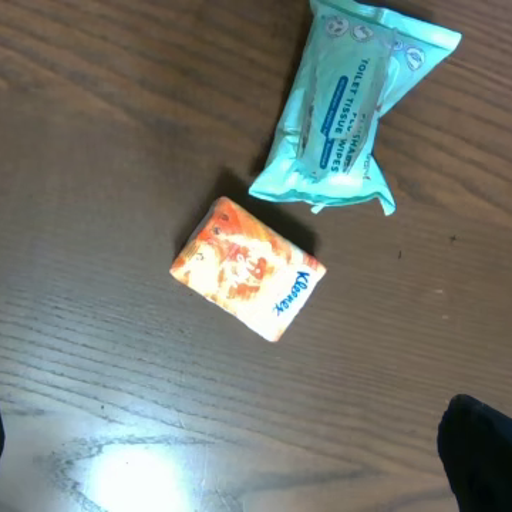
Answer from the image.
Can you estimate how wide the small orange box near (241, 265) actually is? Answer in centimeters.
5.0 centimeters
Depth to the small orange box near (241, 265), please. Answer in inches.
10.1 inches
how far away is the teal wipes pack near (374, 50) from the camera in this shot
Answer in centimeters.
24.2 centimeters
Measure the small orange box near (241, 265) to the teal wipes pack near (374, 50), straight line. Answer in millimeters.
134 millimeters
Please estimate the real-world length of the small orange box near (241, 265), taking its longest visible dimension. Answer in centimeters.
7.3 centimeters
